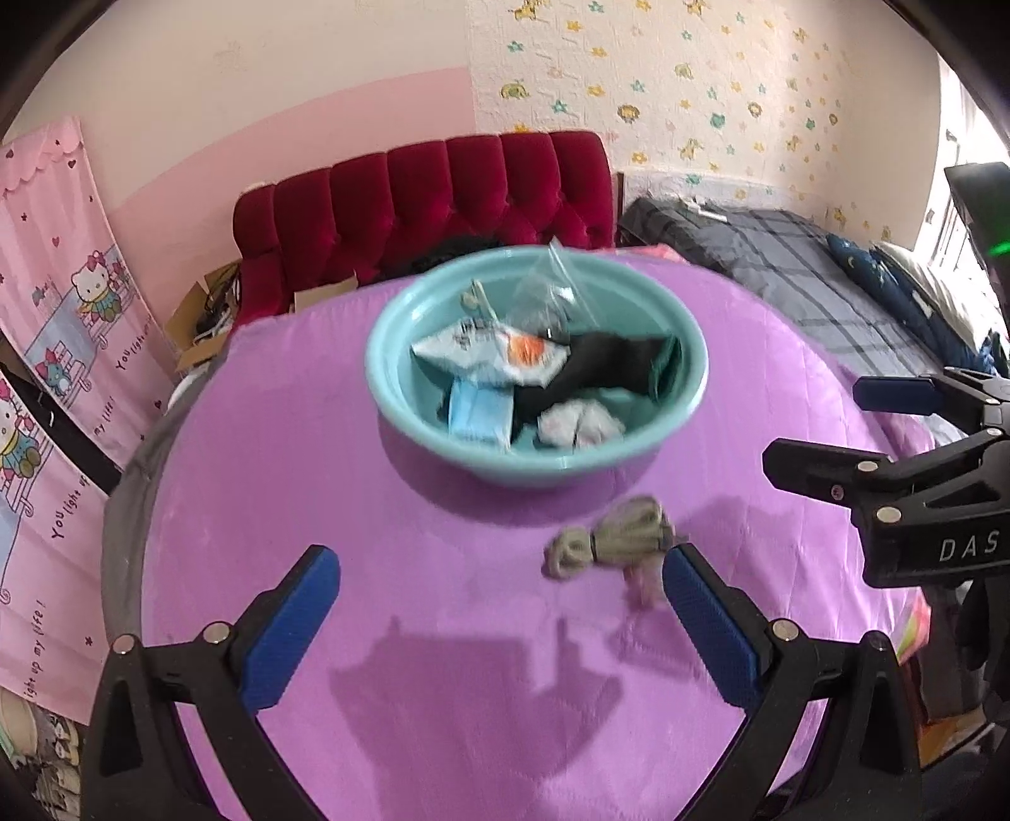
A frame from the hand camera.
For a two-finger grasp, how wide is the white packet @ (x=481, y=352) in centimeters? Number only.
5.6
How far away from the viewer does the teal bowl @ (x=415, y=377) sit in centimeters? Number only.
34.2
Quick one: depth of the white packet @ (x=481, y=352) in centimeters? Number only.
33.0
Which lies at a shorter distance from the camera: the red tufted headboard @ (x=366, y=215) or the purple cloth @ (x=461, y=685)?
purple cloth
